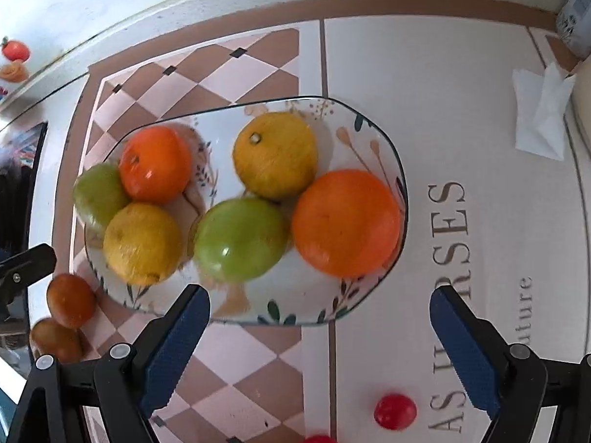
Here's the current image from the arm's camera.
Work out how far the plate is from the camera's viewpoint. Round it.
20 centimetres from the camera.

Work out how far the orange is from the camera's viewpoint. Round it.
16 centimetres from the camera.

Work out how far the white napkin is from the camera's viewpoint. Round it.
19 centimetres from the camera.

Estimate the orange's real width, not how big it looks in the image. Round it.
About 6 centimetres, judging by the image.

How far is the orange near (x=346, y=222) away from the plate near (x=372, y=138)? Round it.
It's about 7 centimetres.

